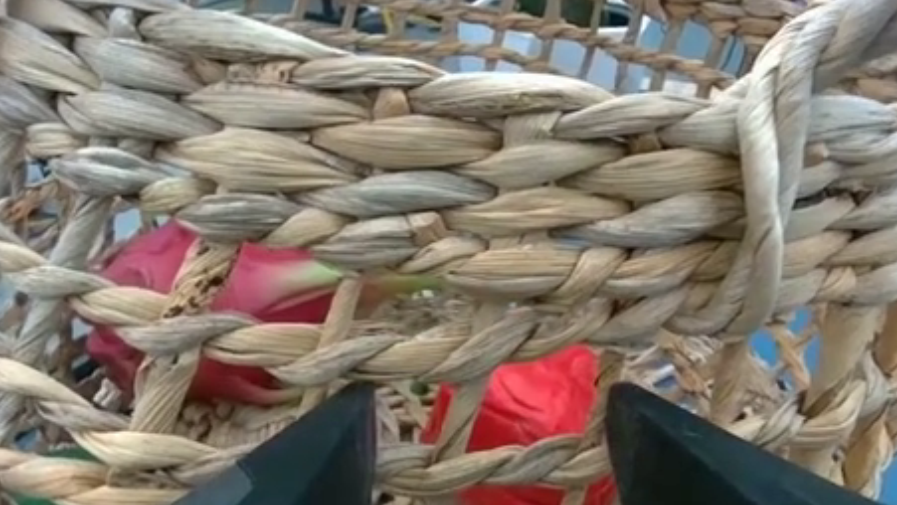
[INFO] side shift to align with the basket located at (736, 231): Right: 38 millimetres
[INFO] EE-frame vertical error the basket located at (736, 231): Up: 32 millimetres
